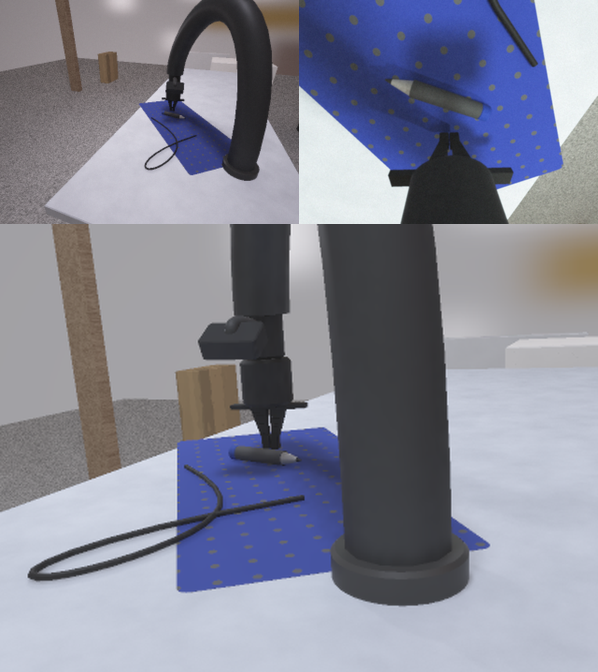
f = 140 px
Of point x=555, y=131 and the marker at x=443, y=98, the lower depth value goes to the marker at x=443, y=98.
Measured from the camera, the closer of point x=523, y=146 and point x=305, y=218 is point x=523, y=146.
distance from the marker at x=443, y=98 to point x=555, y=131 is roughly 5.9in
Measured from the camera, point x=464, y=144 is 7.0in away.
The camera sees point x=323, y=50 at a depth of 4.8in.
The depth of point x=303, y=88 is 5.4in.
